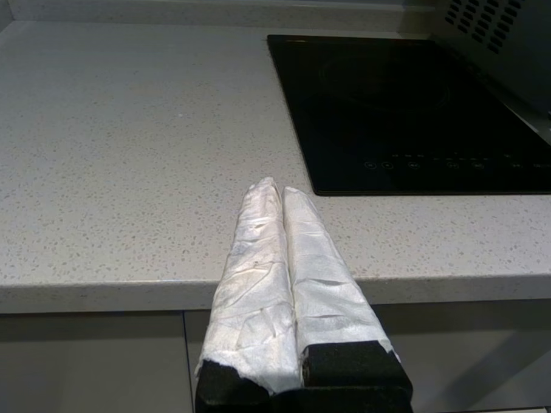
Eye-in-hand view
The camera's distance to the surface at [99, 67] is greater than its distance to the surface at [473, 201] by 146 millimeters.
